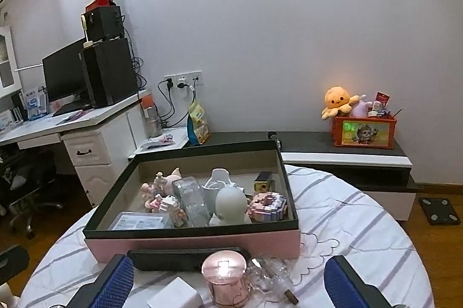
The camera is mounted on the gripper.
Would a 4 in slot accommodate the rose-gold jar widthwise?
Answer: Yes
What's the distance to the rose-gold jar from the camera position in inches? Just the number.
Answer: 9.8
